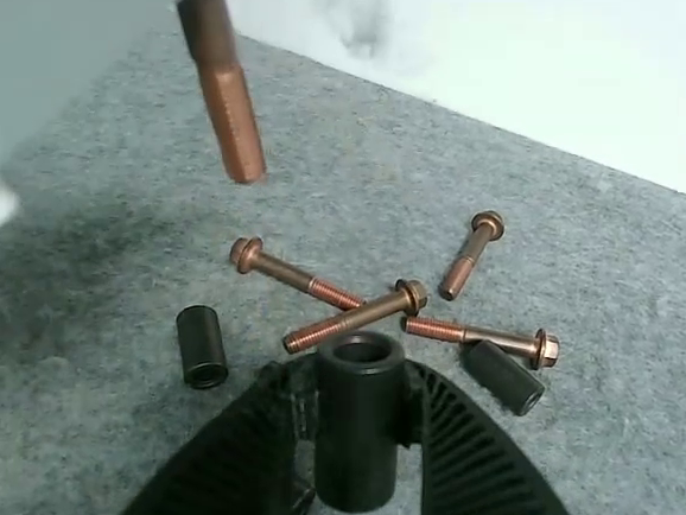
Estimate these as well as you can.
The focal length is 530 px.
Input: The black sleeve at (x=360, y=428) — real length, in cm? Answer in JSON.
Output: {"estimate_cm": 4.1}
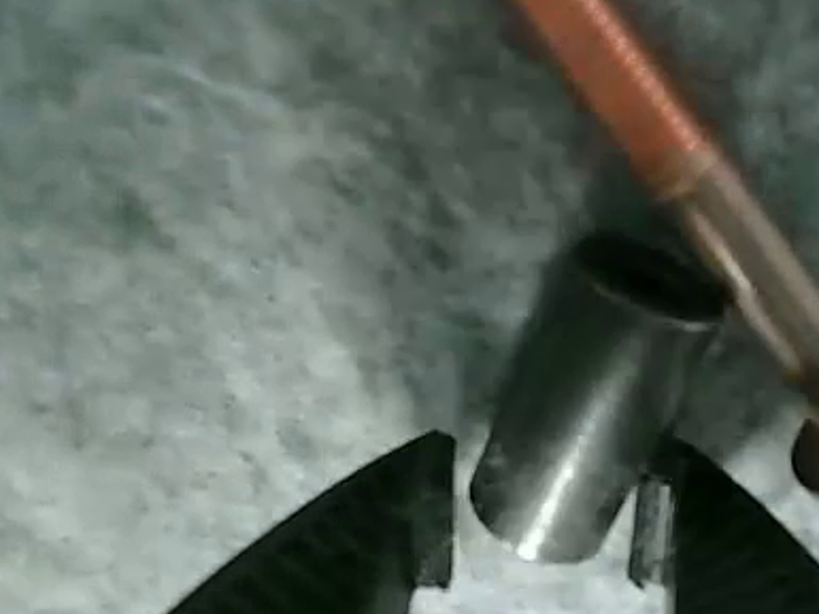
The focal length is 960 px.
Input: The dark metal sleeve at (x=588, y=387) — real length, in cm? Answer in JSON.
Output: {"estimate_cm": 3.8}
